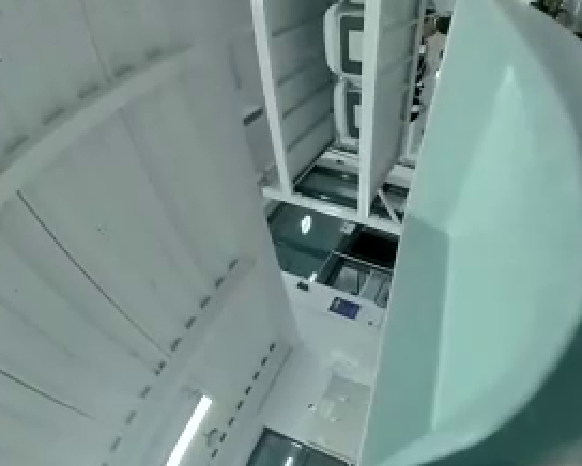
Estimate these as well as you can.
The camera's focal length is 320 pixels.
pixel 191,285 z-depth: 275.2 centimetres
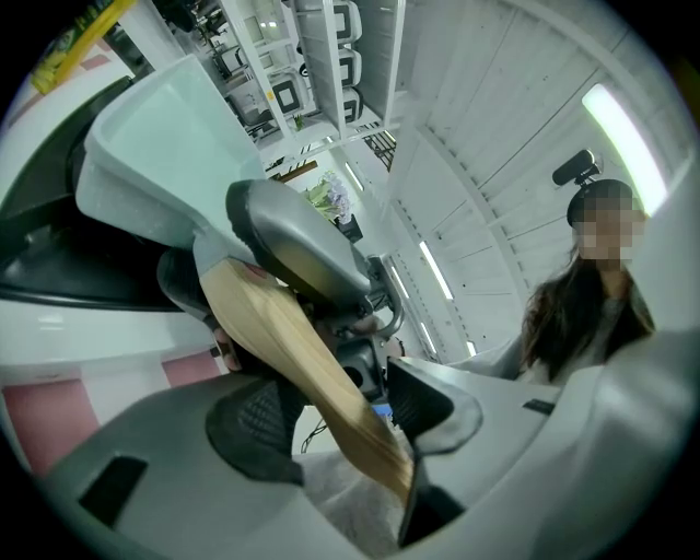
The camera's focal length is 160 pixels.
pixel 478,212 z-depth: 169.6 centimetres
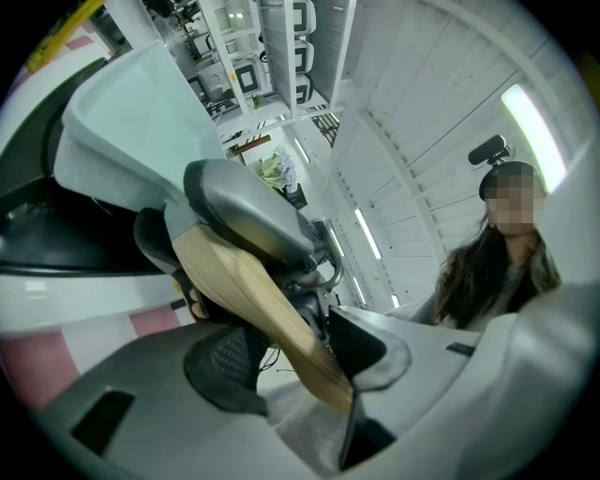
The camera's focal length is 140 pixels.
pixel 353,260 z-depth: 501.8 centimetres
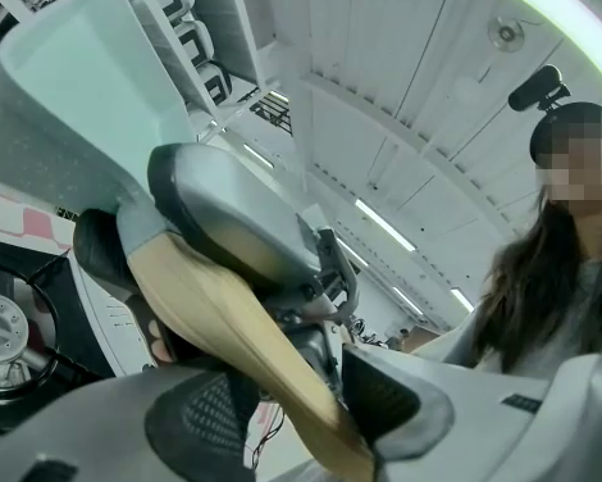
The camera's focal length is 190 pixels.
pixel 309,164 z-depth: 417.8 centimetres
